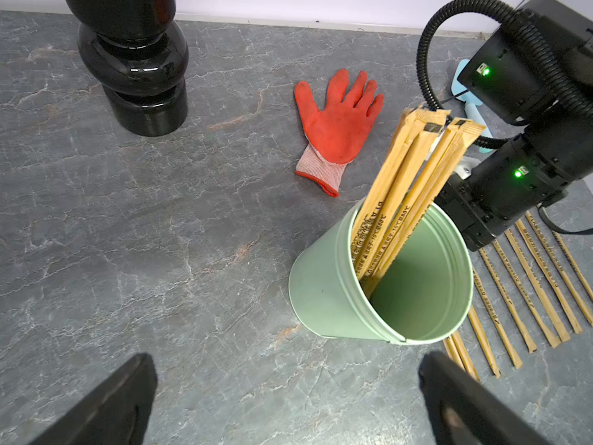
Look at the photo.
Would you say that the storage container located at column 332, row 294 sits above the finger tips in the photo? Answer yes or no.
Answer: Yes.
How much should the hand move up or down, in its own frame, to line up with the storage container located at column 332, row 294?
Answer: 6.0 centimeters down.
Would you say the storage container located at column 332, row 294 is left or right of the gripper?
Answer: Right.
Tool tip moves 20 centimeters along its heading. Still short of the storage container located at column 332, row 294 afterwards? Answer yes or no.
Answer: No.
